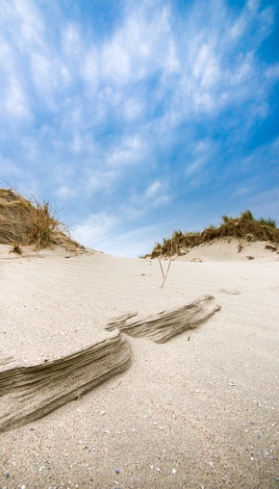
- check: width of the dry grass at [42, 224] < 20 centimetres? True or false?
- false
